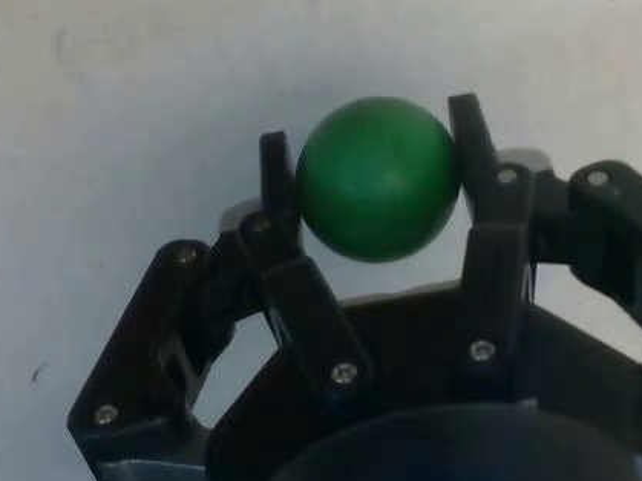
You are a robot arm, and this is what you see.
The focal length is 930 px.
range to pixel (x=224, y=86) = 351 millimetres
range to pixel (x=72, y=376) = 444 millimetres
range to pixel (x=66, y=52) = 343 millimetres
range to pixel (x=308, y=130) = 362 millimetres
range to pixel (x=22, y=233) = 392 millimetres
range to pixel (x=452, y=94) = 353 millimetres
